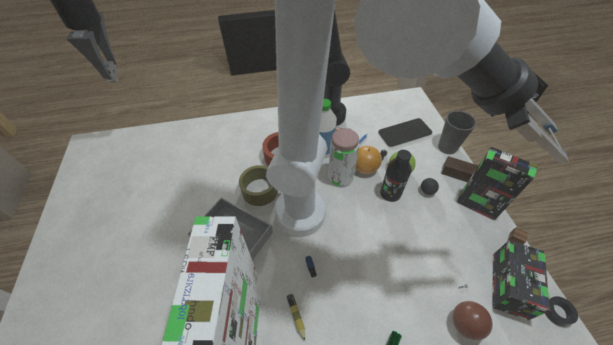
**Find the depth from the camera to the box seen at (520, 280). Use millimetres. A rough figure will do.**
585

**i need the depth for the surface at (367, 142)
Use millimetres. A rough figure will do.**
910

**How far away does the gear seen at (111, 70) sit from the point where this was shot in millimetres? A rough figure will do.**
729

